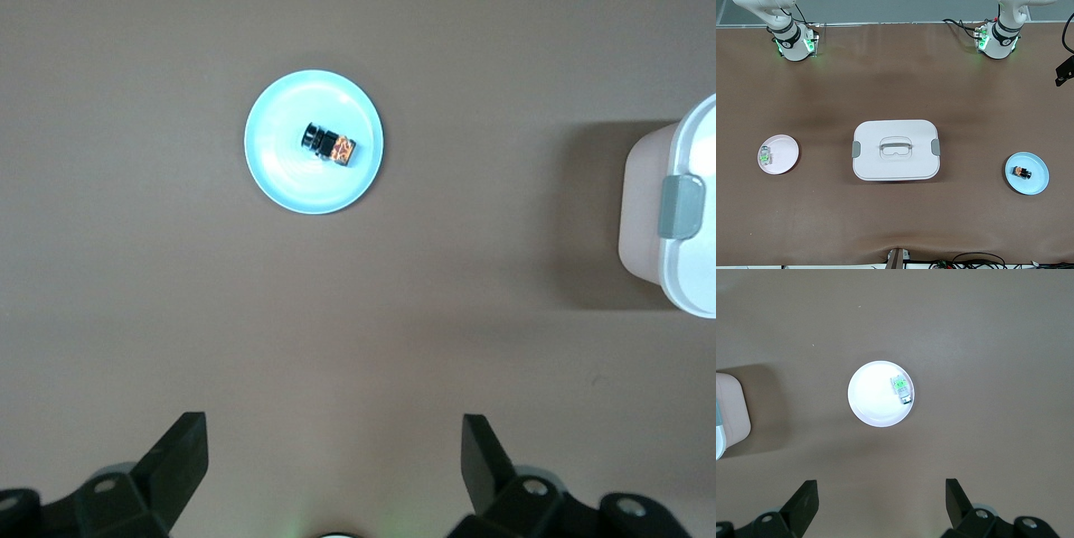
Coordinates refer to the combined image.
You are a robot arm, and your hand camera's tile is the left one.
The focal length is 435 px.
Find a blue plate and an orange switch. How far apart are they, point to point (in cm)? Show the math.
Blue plate: at (286, 178), depth ≈ 59.6 cm
Orange switch: at (330, 144), depth ≈ 56.6 cm
Offset in the image plane ≈ 7.3 cm
Depth offset = 59.6 - 56.6 = 3.0 cm
Total distance = sqrt(offset in the image plane^2 + depth offset^2) = sqrt(7.3^2 + 3.0^2) = 7.9 cm
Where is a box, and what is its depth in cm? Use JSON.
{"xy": [677, 218], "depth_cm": 44.2}
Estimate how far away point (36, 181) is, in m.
0.61
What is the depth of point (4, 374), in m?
0.66
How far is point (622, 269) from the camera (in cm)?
60.7
